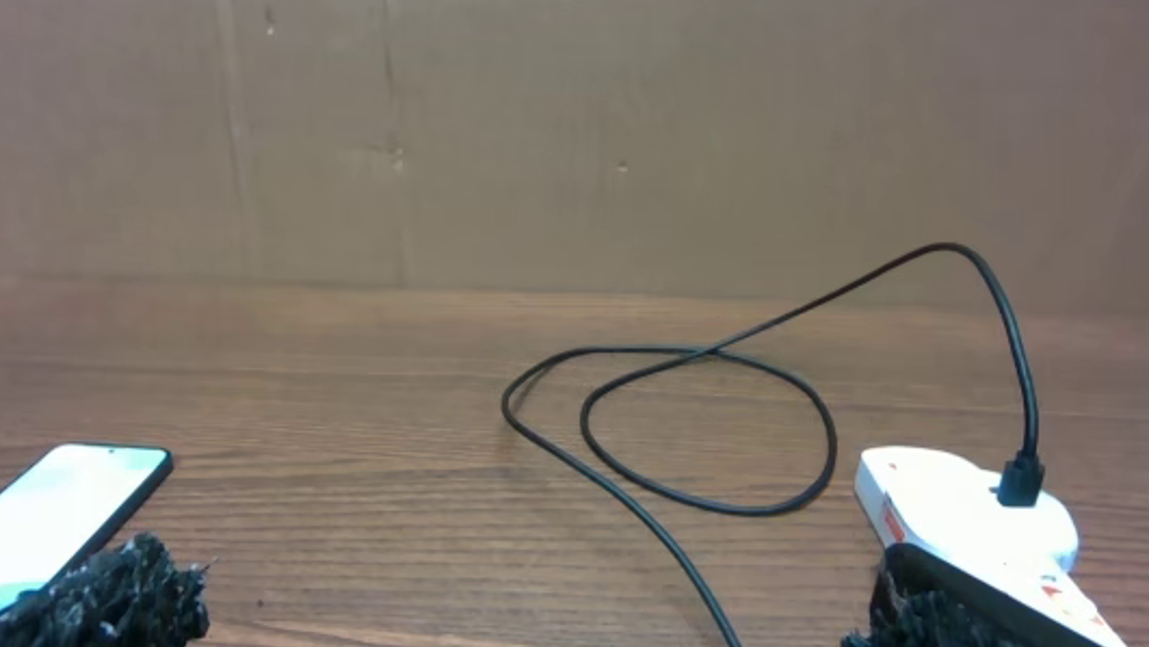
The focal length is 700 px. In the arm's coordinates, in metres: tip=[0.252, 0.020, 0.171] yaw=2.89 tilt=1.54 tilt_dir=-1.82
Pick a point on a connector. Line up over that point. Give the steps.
Connector: pixel (1024, 472)
Going straight down, the gripper lands: below the picture
Offset right in the picture ≈ 0.203 m
Offset up in the picture ≈ 0.164 m
Picture right, in the arm's axes = (cos(yaw), sin(yaw)) = (cos(2.89), sin(2.89)) = (-0.969, 0.249)
Picture up, in the arm's axes = (-sin(yaw), cos(yaw)) = (-0.249, -0.969)
Move = offset right × picture right + offset up × picture up = 0.203 × (-0.969, 0.249) + 0.164 × (-0.249, -0.969) = (-0.238, -0.108) m
New position = tip + move = (0.252, 0.020) + (-0.238, -0.108) = (0.014, -0.088) m
Length of the move = √((-0.238)² + (-0.108)²) = 0.261 m
Lined up before moving (within 0.02 m)? 0.261 ≥ 0.02, so no
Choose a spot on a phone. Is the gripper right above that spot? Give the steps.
Phone: pixel (57, 513)
Going straight down, the gripper lands: below the picture
Offset right in the picture ≈ -0.252 m
Offset up in the picture ≈ 0.209 m
Picture right, in the arm's axes = (cos(yaw), sin(yaw)) = (cos(2.89), sin(2.89)) = (-0.969, 0.249)
Picture up, in the arm's axes = (-sin(yaw), cos(yaw)) = (-0.249, -0.969)
Move = offset right × picture right + offset up × picture up = -0.252 × (-0.969, 0.249) + 0.209 × (-0.249, -0.969) = (0.192, -0.265) m
New position = tip + move = (0.252, 0.020) + (0.192, -0.265) = (0.444, -0.245) m
Length of the move = √(0.192² + (-0.265)²) = 0.327 m
Lined up (within 0.02 m)? 0.327 ≥ 0.02, so no
